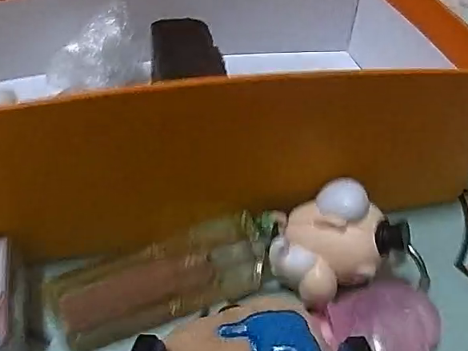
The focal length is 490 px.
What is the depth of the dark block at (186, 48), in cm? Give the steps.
Physical span ≈ 2.6 cm
Edge pixels: (151, 51), (215, 46)
Span in the image = √((215 - 151)² + (51 - 46)²) = 64 px
Distance from the camera = focal length × physical span / span in the image = 490 × 2.6 / 64 = 19.9 cm
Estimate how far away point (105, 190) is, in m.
0.14
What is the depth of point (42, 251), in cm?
15.3
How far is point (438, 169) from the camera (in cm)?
17.7
